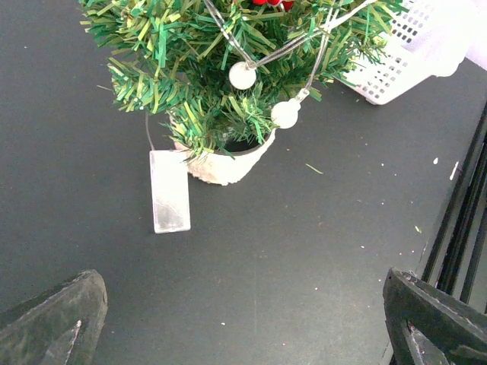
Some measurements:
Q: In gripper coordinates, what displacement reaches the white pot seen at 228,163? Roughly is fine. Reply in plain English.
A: The fingertips will meet the white pot seen at 228,163 after a gripper-frame move of 0.02 m to the left, 0.03 m down and 0.19 m forward.
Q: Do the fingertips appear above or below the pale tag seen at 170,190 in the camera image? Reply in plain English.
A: In the camera image, the fingertips are below the pale tag seen at 170,190.
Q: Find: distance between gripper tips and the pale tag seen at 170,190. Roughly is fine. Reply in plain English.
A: The Euclidean distance from the gripper fingertips to the pale tag seen at 170,190 is 0.21 m.
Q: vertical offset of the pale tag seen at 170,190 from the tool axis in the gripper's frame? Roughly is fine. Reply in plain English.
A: The up/down move of the end effector in its own frame that lines it up with the pale tag seen at 170,190 is 0.06 m down.
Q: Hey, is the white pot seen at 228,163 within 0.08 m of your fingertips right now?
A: No.
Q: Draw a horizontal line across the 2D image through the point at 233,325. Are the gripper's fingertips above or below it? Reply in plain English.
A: In the 2D image, the gripper's fingertips are above the point at 233,325.
